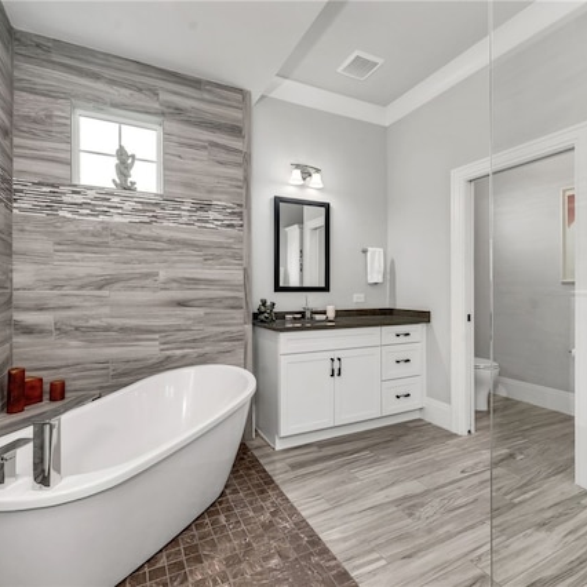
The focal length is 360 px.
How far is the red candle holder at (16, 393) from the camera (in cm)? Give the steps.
Opposite edges: (16, 367), (15, 413)
Real span ~ 25.3 cm
Span in pixels = sqrt((16 - 15)**2 + (413 - 367)**2) = 46 px
Depth = focal length * real span / span in pixels = 360 * 25.3 / 46 = 198.0 cm
